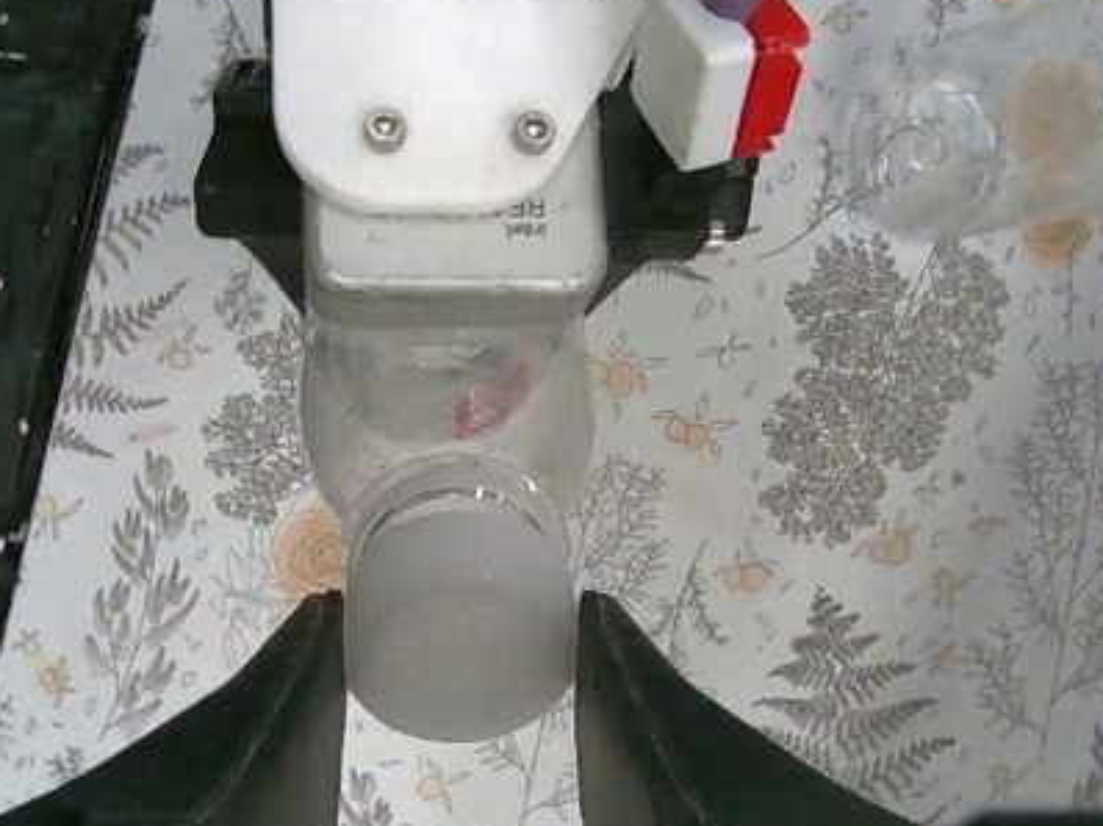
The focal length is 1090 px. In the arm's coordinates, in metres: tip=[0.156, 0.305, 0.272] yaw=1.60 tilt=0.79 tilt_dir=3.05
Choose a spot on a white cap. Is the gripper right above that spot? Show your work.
White cap: at (458, 586)
Going straight down, the gripper lands at: (464, 620)
Error right in the picture: about -0.002 m
Error up in the picture: about 0.006 m
Picture right, in the arm's axes = (cos(yaw), sin(yaw)) = (cos(1.60), sin(1.60)) = (-0.029, 1.000)
Picture up, in the arm's axes = (-sin(yaw), cos(yaw)) = (-1.000, -0.029)
Move = error right * picture right + error up * picture up = -0.002 * (-0.029, 1.000) + 0.006 * (-1.000, -0.029) = (-0.006, -0.002) m
Target = tip + move = (0.156, 0.305) + (-0.006, -0.002) = (0.150, 0.303) m
Length of the move = sqrt((-0.006)^2 + (-0.002)^2) = 0.006 m
Lined up (within 0.02 m)? 0.006 < 0.02, so yes
